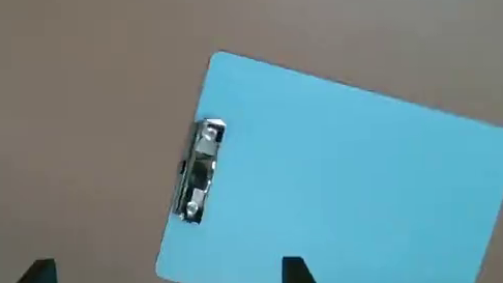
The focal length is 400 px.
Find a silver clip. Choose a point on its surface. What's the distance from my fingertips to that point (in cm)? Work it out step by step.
Where the fingertips would meet: pixel (172, 261), depth ≈ 15.6 cm
Silver clip: pixel (197, 166), depth ≈ 37.1 cm
Ahead = object depth − fingertip depth = 37.1 − 15.6 = 21.5 cm
Right of the fingertips ≈ 1.1 cm
Down from the fingertips ≈ -1.3 cm
Distance = √(ahead² + right² + down²) = √(21.5² + 1.1² + (-1.3)²) = 21.6 cm
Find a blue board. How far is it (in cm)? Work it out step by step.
Pixel: (376, 187)
Opposite edges: (216, 171), (487, 245)
Apparent span = √((487 − 216)² + (245 − 171)²) = 281 px
Actual span ≈ 27.1 cm
Distance from the camera = focal length × actual span / apparent span = 400 × 27.1 / 281 = 38.6 cm
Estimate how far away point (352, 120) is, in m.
0.38
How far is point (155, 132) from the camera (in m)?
0.37
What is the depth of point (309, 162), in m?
0.38
